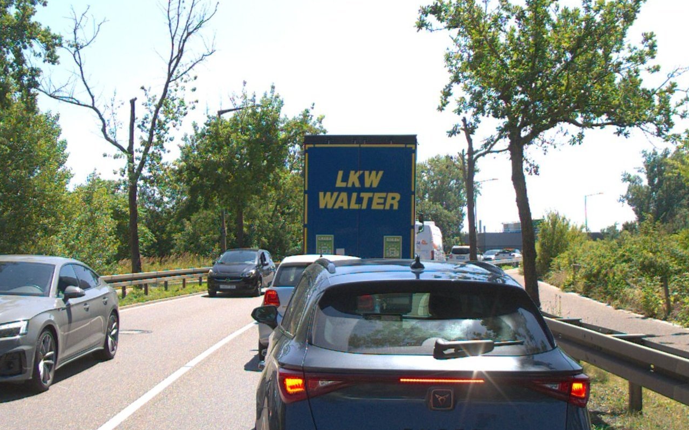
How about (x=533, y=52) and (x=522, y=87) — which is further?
(x=522, y=87)

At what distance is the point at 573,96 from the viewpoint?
1583 centimetres

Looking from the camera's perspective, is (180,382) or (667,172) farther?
(667,172)

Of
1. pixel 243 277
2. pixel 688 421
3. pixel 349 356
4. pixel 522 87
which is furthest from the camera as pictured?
pixel 243 277

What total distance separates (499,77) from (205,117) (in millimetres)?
26393

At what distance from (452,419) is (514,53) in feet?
39.5

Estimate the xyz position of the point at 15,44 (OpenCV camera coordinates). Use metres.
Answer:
(-6.75, -3.34, 17.73)

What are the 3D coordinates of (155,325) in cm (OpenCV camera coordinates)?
(-376, 210, 1720)

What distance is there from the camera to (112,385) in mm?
9576

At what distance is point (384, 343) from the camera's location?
13.4ft

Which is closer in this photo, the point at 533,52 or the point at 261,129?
the point at 533,52

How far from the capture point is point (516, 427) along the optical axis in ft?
12.7

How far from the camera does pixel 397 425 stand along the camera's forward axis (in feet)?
12.5

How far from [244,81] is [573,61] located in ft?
92.3

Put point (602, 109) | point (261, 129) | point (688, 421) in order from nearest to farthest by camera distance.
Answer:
point (688, 421)
point (602, 109)
point (261, 129)

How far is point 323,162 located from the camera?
20095 mm

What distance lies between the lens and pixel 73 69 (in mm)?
24042

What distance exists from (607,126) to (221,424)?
11.0m

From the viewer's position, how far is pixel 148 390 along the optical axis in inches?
374

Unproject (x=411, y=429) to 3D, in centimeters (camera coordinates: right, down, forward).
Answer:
(29, 88, 377)

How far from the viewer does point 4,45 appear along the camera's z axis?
16.2m

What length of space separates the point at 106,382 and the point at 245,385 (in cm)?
159

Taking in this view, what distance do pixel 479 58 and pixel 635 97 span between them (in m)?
3.10
